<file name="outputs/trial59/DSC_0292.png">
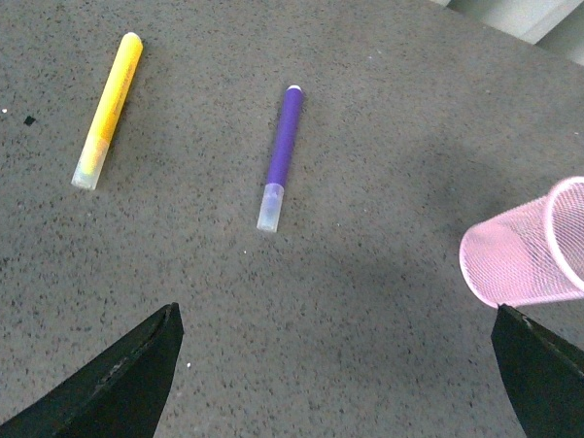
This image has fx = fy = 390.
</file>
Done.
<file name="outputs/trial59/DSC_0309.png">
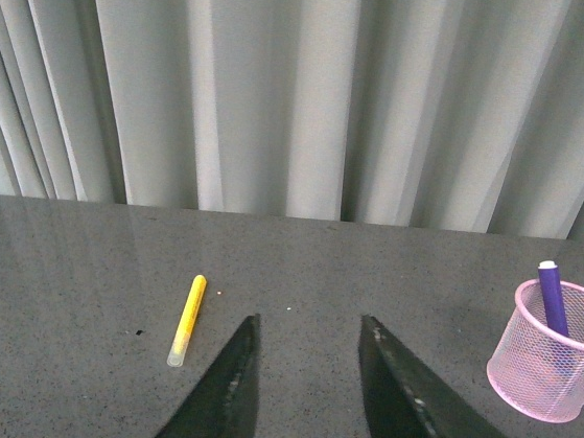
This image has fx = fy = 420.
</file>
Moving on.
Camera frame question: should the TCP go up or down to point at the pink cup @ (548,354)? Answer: Camera frame says down.
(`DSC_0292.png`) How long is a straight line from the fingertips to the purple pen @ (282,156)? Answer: 0.226 m away.
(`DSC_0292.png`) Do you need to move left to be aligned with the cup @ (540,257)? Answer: No
